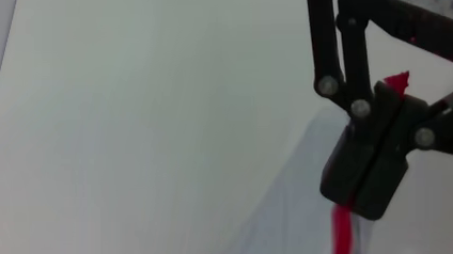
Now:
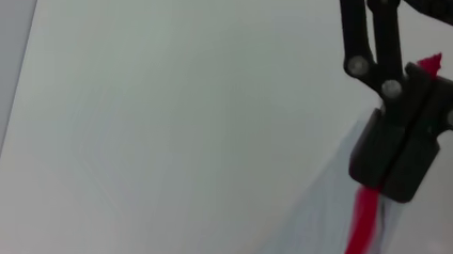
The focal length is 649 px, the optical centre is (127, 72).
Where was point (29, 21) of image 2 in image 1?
[7, 28]
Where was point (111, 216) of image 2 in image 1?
[88, 224]
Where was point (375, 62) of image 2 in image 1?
[344, 81]
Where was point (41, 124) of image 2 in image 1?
[18, 131]
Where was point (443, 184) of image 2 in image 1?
[416, 191]
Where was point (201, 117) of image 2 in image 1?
[178, 125]
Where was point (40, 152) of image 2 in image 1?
[17, 159]
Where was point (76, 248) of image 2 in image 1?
out of view
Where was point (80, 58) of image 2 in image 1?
[58, 64]
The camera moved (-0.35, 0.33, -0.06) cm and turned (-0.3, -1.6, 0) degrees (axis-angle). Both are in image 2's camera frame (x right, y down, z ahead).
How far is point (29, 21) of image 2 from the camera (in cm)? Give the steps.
In image 1: (7, 28)
Lens distortion: small
Without the rotation = (7, 28) rotated by (0.3, 1.6, 0) degrees = (26, 25)
Parallax in y = 25 − 21 = 4 px, too small to triangulate
Depth by eye ≈ 65.3 cm
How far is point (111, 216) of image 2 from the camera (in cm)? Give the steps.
In image 1: (88, 224)
Lens distortion: small
Without the rotation = (88, 224) rotated by (0.3, 1.6, 0) degrees = (106, 220)
Parallax in x = 106 − 111 = -5 px, too small to triangulate
Depth by eye ≈ 46.5 cm
